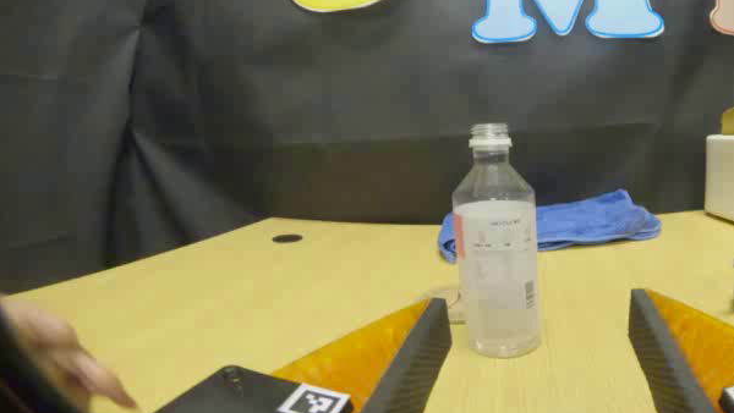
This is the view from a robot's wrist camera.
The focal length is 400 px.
### How far away from the viewer does the spot at pixel <236, 17> sit?
85.4cm, roughly.

### Any idea how far the spot at pixel <272, 233> is from the spot at pixel <236, 17>?
Best guess: 58.5cm.

### Can you tell how far the spot at pixel <270, 49> is from the camera?
About 82.6cm from the camera.

### If I'm looking through this camera, how far away is the spot at pixel <272, 233>?
Its depth is about 80.9cm.

